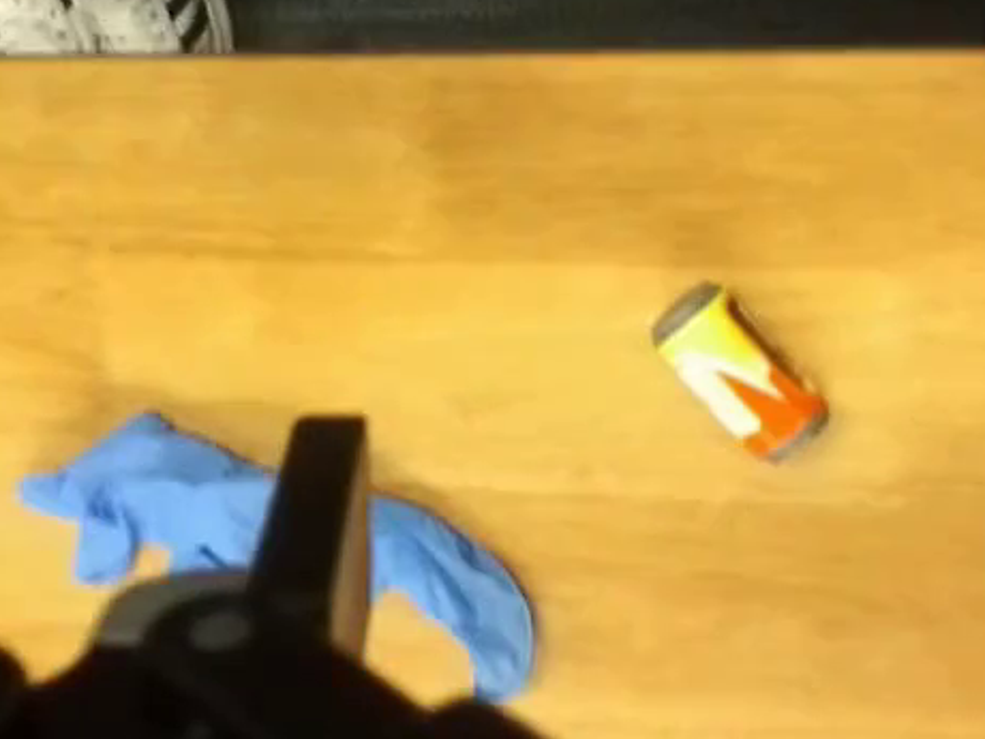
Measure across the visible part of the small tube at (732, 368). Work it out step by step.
Real size ≈ 5.7 cm
Opposite edges: (674, 301), (801, 446)
Apparent size = √((801 − 674)² + (446 − 301)²) = 193 px
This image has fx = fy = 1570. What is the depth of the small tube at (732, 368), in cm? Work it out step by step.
Distance from the camera = focal length × real size ÷ apparent size = 1570 × 5.7 ÷ 193 = 46.4 cm
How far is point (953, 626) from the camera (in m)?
0.50
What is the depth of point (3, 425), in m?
0.55
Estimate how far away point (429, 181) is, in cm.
49.8
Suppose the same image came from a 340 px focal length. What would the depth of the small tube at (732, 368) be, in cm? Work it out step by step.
Distance from the camera = focal length × real size ÷ apparent size = 340 × 5.7 ÷ 193 = 10.0 cm
